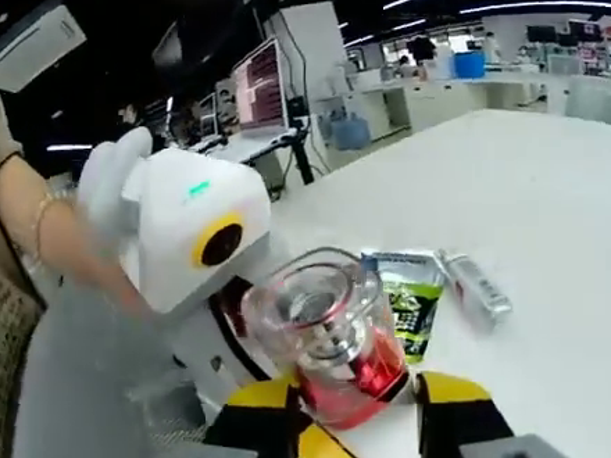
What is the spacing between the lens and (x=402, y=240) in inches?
14.67

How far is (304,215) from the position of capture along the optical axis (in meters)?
0.56

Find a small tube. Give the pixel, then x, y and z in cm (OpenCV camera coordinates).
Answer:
[475,287], at (14.7, 5.1, 22.0)

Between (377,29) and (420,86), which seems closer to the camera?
(420,86)

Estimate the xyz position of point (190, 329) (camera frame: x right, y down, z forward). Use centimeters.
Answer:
(-6.0, 4.9, 13.4)

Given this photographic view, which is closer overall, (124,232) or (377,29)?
(124,232)

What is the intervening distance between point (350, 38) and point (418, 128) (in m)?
3.58

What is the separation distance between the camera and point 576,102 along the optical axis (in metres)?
0.66

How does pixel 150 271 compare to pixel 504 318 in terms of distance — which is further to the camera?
pixel 504 318

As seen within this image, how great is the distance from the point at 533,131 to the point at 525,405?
759 millimetres

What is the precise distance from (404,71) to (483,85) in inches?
67.98

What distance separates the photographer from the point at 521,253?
0.26m

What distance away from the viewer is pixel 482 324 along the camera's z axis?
0.683ft

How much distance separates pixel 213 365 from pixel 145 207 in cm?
8.2

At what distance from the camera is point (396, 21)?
4480 mm

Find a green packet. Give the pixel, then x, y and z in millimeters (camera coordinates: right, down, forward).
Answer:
(410, 297), at (105, 70, 275)

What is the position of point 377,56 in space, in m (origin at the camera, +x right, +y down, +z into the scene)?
(1.259, -3.479, 4.967)

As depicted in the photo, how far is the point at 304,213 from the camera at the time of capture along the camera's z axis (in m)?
0.57

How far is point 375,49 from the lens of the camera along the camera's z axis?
4922mm
